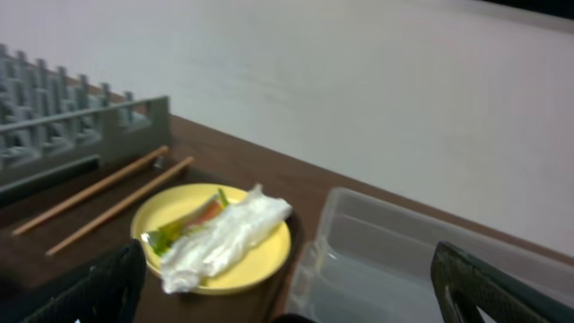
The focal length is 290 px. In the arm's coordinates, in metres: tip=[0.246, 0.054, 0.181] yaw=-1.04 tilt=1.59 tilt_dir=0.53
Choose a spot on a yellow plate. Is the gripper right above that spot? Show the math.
Yellow plate: pixel (180, 198)
Spot straight below the gripper: below the image
Offset right in the image ≈ -0.115 m
Offset up in the image ≈ 0.275 m
Image right, in the arm's axes = (cos(yaw), sin(yaw)) = (cos(-1.04), sin(-1.04)) = (0.506, -0.862)
Image up, in the arm's axes = (-sin(yaw), cos(yaw)) = (0.862, 0.506)
Move = offset right · image right + offset up · image up = -0.115 · (0.506, -0.862) + 0.275 · (0.862, 0.506) = (0.179, 0.238) m
Goal = tip + move = (0.246, 0.054) + (0.179, 0.238) = (0.425, 0.292) m
Length of the move = √(0.179² + 0.238²) = 0.298 m
Lined up (within 0.02 m)? 0.298 ≥ 0.02, so no
